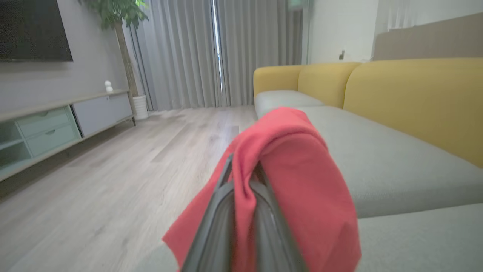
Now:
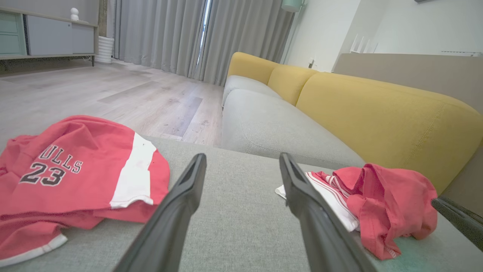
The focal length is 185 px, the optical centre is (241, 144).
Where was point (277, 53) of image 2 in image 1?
[296, 54]
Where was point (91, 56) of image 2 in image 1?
[131, 118]
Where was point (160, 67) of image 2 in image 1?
[190, 105]
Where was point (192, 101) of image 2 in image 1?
[230, 132]
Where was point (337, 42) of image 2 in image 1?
[368, 24]
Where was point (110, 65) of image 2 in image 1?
[148, 119]
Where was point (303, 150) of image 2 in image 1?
[408, 183]
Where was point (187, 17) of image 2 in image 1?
[201, 52]
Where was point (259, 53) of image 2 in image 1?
[277, 61]
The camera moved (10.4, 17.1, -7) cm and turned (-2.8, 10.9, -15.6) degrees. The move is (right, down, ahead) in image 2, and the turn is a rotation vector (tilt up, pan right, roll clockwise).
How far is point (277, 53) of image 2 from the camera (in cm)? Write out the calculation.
Same point in image 1: (296, 54)
Lens distortion: small
Without the rotation = (296, 54) rotated by (2.8, -10.9, 15.6) degrees = (283, 61)
Disparity in y = 61 - 53 = 8 px, too small to triangulate
Depth by eye ≈ 339.3 cm
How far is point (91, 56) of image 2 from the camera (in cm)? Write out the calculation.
Same point in image 1: (131, 118)
Lens distortion: too large to triangulate
Depth by eye ≈ 224.0 cm
